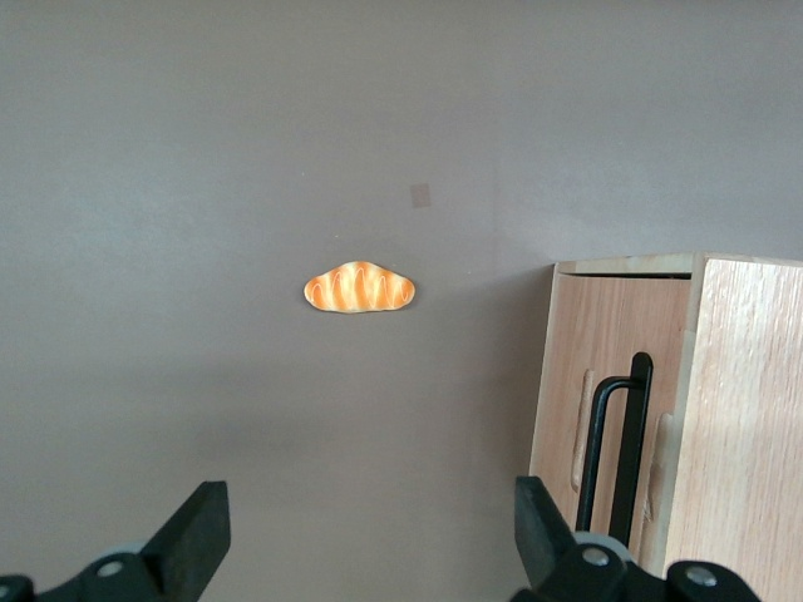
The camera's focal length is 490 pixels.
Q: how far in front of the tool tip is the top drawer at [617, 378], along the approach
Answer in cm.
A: About 19.9 cm.
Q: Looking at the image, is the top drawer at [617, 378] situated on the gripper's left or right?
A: My answer: right.
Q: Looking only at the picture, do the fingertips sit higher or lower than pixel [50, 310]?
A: The fingertips are lower in the picture.
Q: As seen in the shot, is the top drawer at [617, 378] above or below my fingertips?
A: In the shot, the top drawer at [617, 378] is above the fingertips.
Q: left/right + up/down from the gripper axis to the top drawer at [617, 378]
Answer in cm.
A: You'd move 17.4 cm right and 3.4 cm down.
